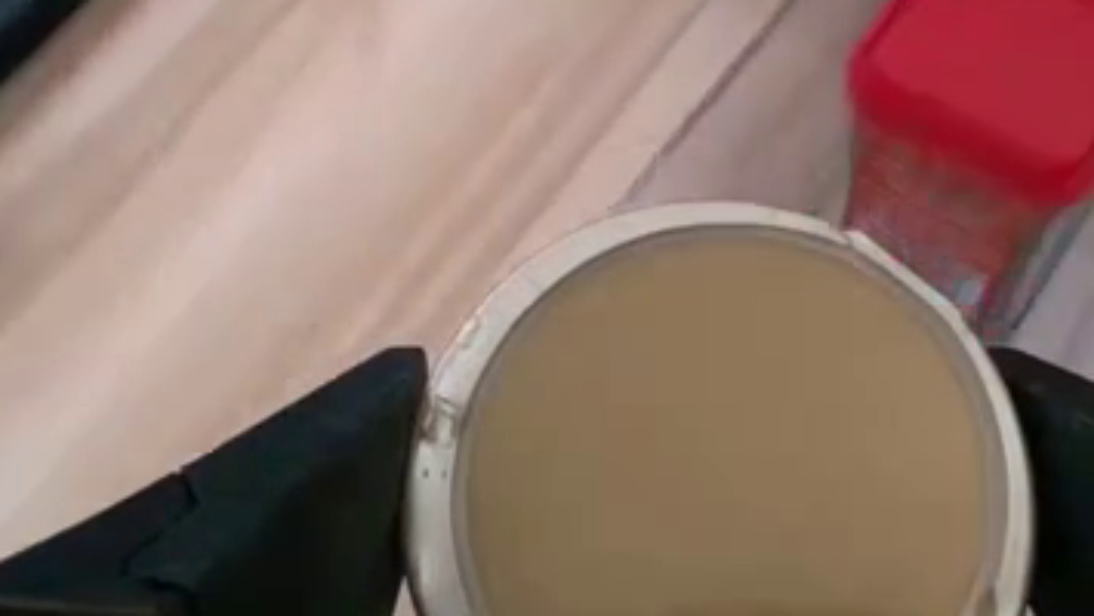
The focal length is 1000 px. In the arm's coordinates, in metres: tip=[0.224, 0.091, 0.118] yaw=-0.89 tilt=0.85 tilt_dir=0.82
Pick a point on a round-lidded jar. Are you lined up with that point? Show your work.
Round-lidded jar: at (707, 494)
Going straight down, the gripper lands at: (707, 401)
Error right in the image ≈ 0.000 m
Error up in the image ≈ -0.013 m
Image right, in the arm's axes = (cos(yaw), sin(yaw)) = (cos(-0.89), sin(-0.89)) = (0.629, -0.777)
Image up, in the arm's axes = (-sin(yaw), cos(yaw)) = (0.777, 0.629)
Move = error right × image right + error up × image up = 0.000 × (0.629, -0.777) + (-0.013) × (0.777, 0.629) = (-0.010, -0.008) m
Goal = tip + move = (0.224, 0.091) + (-0.010, -0.008) = (0.214, 0.083) m
Length of the move = √((-0.010)² + (-0.008)²) = 0.013 m
Lined up (within 0.02 m)? 0.013 < 0.02, so yes
